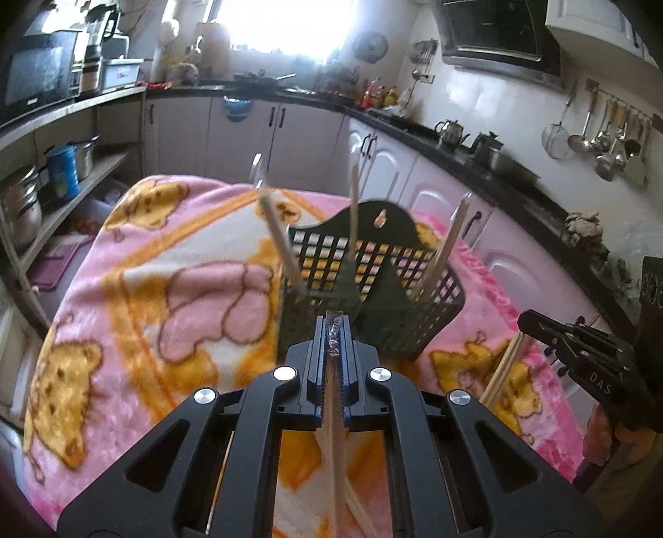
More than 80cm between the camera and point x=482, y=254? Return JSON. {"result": false}
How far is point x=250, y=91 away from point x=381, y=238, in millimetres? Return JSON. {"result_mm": 1439}
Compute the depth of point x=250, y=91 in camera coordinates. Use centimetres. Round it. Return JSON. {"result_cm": 118}
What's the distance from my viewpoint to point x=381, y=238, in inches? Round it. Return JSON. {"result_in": 10}
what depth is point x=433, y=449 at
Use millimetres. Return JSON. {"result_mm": 46}
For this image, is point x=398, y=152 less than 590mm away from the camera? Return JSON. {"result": false}
